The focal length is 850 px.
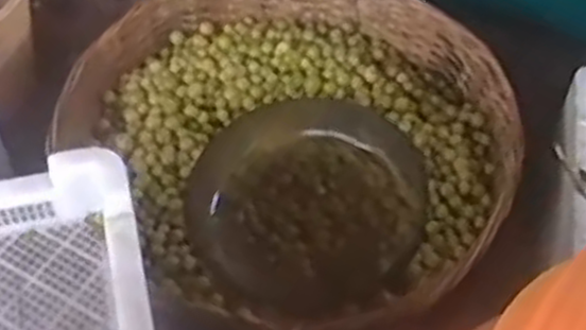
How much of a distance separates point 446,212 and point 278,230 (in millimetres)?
175

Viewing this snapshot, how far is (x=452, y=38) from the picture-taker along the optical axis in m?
1.029

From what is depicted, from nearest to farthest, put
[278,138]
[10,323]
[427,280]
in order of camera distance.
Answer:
[10,323]
[427,280]
[278,138]

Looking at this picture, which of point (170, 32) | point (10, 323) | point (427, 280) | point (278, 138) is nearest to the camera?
point (10, 323)

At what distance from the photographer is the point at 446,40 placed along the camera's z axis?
3.408 feet

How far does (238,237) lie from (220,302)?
2.89 inches

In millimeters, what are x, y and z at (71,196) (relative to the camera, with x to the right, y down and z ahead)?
(-184, 26, 705)

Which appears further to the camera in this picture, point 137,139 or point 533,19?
point 533,19

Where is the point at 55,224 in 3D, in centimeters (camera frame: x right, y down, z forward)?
(-20.1, 5.0, 71.6)

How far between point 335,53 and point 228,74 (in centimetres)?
13.4

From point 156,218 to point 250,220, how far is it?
10.0 centimetres

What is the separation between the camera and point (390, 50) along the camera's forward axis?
1098 millimetres

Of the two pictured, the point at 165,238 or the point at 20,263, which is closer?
the point at 20,263

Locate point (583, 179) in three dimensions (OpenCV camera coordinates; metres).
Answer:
(0.275, 0.014, 0.813)

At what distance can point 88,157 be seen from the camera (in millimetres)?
691

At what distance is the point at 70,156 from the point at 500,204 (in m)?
0.441

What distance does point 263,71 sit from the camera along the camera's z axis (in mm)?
1030

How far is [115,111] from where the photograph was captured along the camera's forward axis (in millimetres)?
1018

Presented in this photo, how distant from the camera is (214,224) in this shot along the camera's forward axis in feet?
2.921

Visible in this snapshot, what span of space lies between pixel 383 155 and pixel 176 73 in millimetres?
285

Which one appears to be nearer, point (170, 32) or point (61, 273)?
point (61, 273)

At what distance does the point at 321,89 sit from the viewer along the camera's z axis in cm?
101.3

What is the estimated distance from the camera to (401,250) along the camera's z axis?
85.3cm
